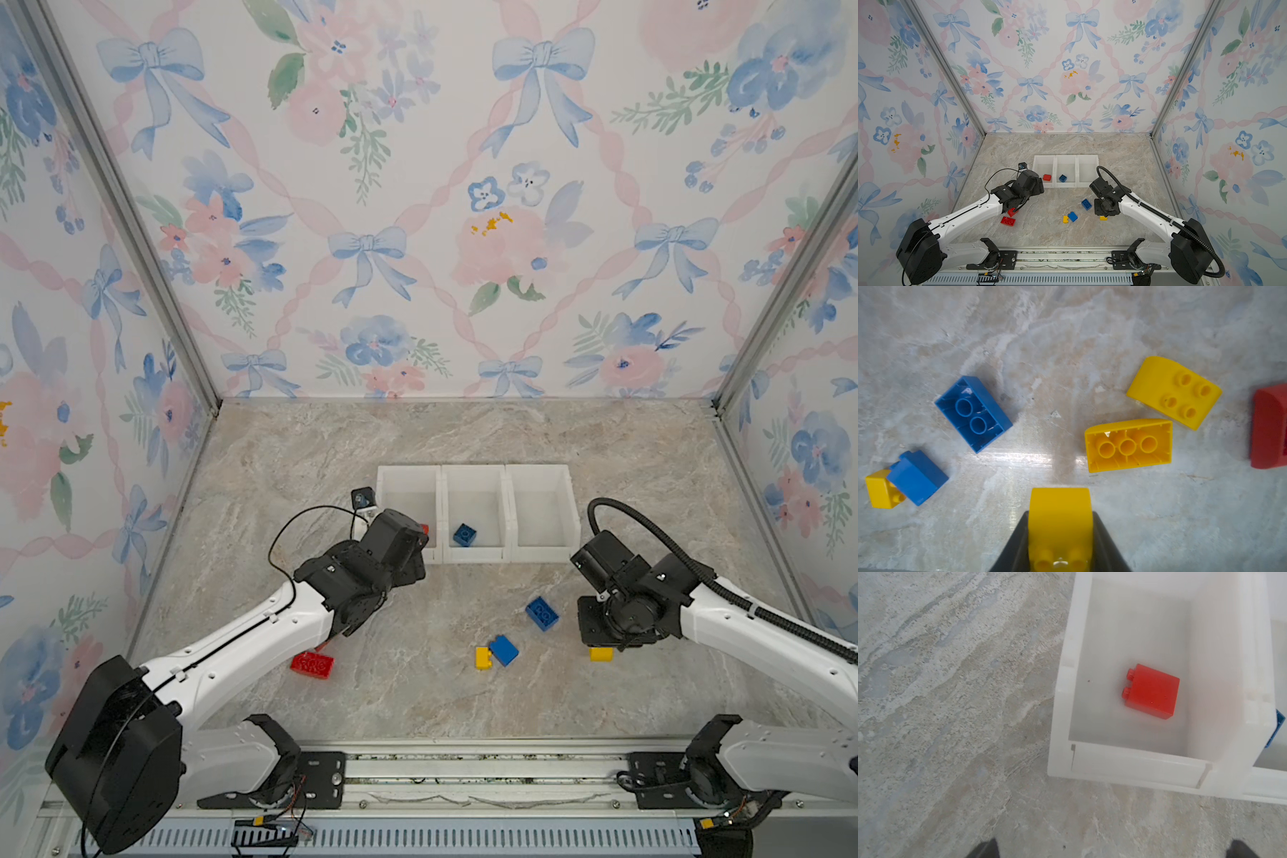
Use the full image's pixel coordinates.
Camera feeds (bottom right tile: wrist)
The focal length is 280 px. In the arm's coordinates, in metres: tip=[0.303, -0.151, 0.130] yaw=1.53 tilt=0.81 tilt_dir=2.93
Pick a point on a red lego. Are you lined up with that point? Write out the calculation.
Red lego: pixel (1150, 692)
Spot straight below the gripper: (1080, 825)
Gap right in the image ≈ 0.051 m
Gap up in the image ≈ 0.092 m
Image right, in the arm's axes = (cos(yaw), sin(yaw)) = (cos(1.53), sin(1.53)) = (0.041, 0.999)
Image up, in the arm's axes = (-sin(yaw), cos(yaw)) = (-0.999, 0.041)
Move = gap right × image right + gap up × image up = 0.051 × (0.041, 0.999) + 0.092 × (-0.999, 0.041) = (-0.090, 0.055) m
Target = tip + move = (0.303, -0.151) + (-0.090, 0.055) = (0.213, -0.096) m
Distance to move = √((-0.090)² + 0.055²) = 0.105 m
Lined up (within 0.02 m)? 0.105 ≥ 0.02, so no
